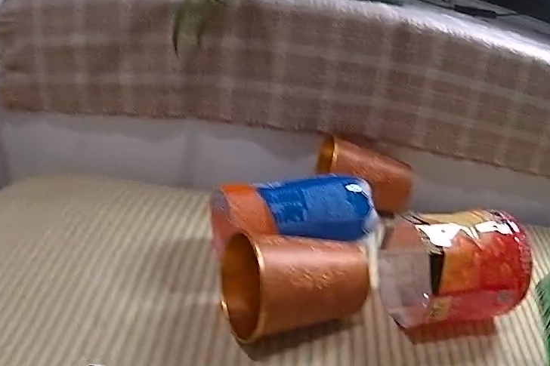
> Would a person facing the camera see the red cup at x=463, y=267 to the left of the blue-labelled cup at x=297, y=210?
yes
> If you scanned the image starting at its right edge, which would you reach last, the red cup at x=463, y=267 or the copper cup at x=289, y=286?
the copper cup
